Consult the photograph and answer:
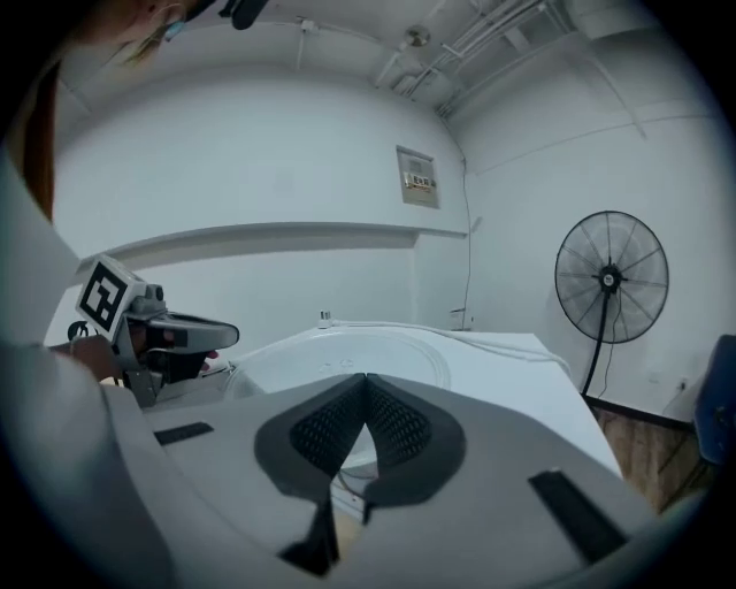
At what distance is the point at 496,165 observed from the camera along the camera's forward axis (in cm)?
126.5

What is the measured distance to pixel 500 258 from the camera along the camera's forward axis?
140.4cm

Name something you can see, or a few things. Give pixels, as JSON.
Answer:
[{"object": "plate", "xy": [346, 347]}]

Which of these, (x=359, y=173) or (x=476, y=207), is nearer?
(x=359, y=173)

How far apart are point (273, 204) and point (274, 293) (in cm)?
57.7

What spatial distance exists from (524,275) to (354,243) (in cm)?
149.5

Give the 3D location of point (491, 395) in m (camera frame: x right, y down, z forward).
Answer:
(0.116, 0.101, 0.129)

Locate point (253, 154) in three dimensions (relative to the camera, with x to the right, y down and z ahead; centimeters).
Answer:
(-74.0, -85.8, 81.6)

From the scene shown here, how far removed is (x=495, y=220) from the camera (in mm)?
1406

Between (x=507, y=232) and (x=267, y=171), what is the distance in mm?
1989

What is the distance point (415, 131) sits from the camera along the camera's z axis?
4.411 ft

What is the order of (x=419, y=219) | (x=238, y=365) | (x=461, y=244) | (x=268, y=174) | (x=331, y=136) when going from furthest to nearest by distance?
(x=461, y=244) → (x=419, y=219) → (x=331, y=136) → (x=268, y=174) → (x=238, y=365)

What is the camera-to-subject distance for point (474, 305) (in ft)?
5.519

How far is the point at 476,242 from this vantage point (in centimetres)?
162.2

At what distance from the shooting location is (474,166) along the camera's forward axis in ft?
4.856

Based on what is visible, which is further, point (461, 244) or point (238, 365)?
point (461, 244)

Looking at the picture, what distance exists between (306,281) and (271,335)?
449mm

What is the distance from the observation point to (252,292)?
3.330 feet
